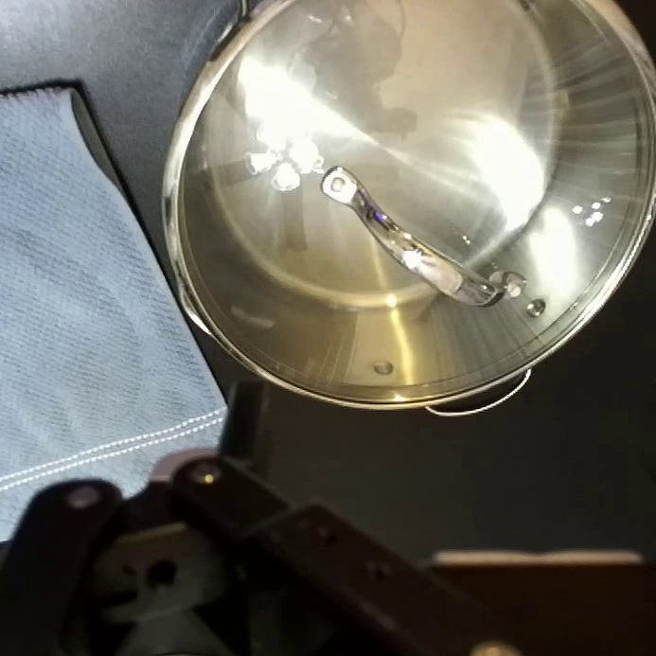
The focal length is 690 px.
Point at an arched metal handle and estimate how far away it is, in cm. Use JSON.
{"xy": [458, 282], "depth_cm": 30.1}
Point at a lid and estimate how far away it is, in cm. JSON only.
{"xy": [420, 148], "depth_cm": 44.4}
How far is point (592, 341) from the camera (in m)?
0.56
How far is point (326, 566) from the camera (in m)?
0.09
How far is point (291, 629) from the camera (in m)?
0.10
